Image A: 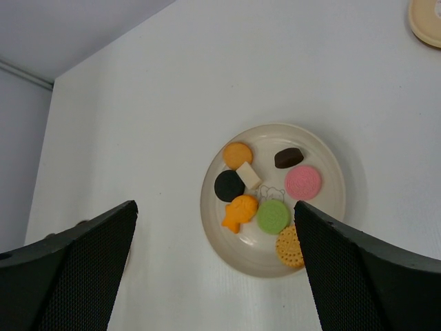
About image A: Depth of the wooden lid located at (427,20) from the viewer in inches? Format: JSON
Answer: {"estimate_in": 11.8}
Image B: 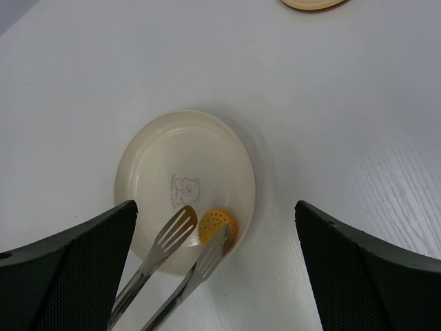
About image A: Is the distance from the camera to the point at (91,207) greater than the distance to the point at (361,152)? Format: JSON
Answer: {"estimate": true}
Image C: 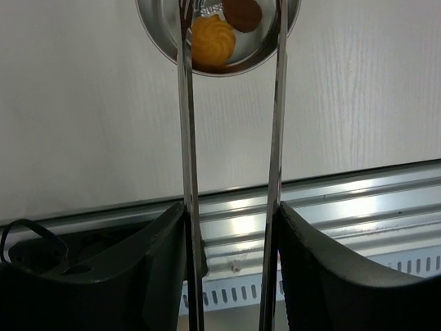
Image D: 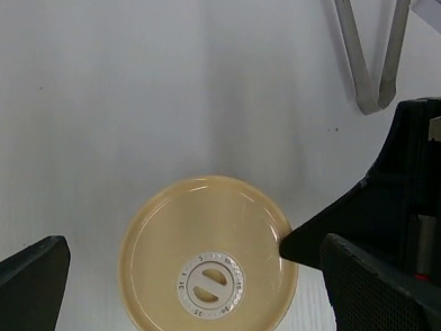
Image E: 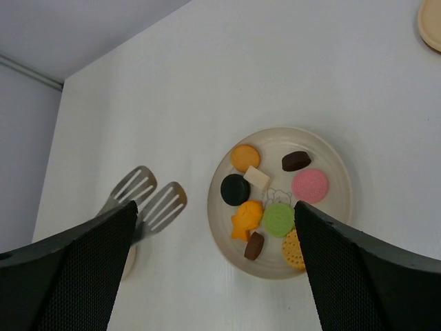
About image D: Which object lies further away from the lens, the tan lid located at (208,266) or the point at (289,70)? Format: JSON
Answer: {"estimate": "point at (289,70)"}
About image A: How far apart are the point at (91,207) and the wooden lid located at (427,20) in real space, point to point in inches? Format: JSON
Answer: {"estimate_in": 25.3}
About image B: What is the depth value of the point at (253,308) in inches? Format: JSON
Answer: {"estimate_in": 11.6}
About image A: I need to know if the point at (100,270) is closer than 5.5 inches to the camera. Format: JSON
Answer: {"estimate": true}
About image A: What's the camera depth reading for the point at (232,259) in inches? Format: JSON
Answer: {"estimate_in": 14.0}
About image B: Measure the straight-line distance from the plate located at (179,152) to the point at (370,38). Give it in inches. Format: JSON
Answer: {"estimate_in": 9.7}
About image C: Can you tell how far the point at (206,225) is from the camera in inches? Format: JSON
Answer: {"estimate_in": 13.1}
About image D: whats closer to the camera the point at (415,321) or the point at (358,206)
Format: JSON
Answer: {"estimate": "point at (415,321)"}
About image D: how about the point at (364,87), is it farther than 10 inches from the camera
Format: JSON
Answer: {"estimate": true}
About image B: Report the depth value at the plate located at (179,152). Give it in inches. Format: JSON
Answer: {"estimate_in": 13.7}
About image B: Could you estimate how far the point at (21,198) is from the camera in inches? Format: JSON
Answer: {"estimate_in": 19.1}
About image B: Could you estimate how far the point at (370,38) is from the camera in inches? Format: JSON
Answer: {"estimate_in": 10.8}
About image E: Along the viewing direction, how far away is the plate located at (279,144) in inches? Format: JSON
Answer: {"estimate_in": 14.7}
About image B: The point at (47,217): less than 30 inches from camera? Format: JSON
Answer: {"estimate": true}
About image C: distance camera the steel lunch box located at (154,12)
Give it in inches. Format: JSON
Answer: {"estimate_in": 10.7}
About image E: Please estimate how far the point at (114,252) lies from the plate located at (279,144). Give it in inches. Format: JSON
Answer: {"estimate_in": 11.6}
